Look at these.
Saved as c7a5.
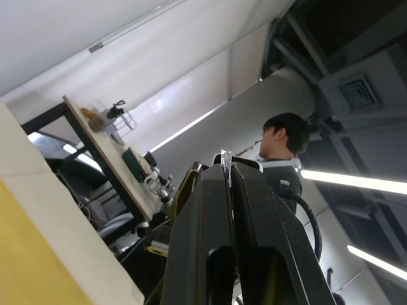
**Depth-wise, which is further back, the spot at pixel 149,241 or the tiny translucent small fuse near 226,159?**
spot at pixel 149,241

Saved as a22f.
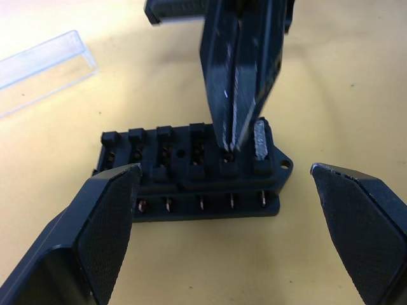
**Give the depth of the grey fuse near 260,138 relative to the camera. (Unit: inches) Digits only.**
4.7

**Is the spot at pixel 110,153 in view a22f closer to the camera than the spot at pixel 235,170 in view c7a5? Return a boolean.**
False

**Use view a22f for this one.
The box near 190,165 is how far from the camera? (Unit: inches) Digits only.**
4.6

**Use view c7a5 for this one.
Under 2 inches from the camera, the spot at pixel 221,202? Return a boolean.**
False

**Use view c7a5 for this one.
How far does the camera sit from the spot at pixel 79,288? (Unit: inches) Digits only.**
17.1

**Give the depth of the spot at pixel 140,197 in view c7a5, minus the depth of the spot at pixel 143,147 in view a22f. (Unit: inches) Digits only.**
47.4

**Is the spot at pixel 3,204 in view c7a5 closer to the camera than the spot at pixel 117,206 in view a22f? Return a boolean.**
False

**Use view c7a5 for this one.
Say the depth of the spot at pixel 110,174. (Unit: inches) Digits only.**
46.6

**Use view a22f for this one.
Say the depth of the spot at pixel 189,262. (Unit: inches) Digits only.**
4.8

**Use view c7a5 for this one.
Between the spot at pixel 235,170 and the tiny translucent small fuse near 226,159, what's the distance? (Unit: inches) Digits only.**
0.5

